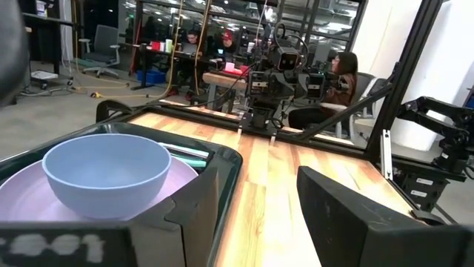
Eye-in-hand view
Lateral offset direction of the smooth lavender plate at (x=30, y=204) relative to the TCP: left or right?
a) right
b) left
-> b
Would moving the gripper 270 millimeters in its pointing direction leave it still before the smooth lavender plate at (x=30, y=204)?
a) Yes
b) No
-> b
In the gripper frame, how far must I translate up or down so I'm aligned with the smooth lavender plate at (x=30, y=204)?
a) up by 129 millimeters
b) down by 129 millimeters
-> b
